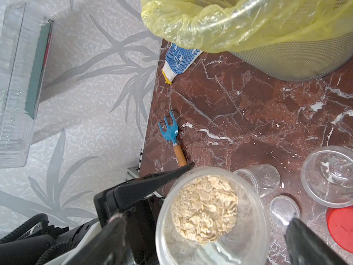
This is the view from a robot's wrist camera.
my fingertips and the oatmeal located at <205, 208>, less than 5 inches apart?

Yes.

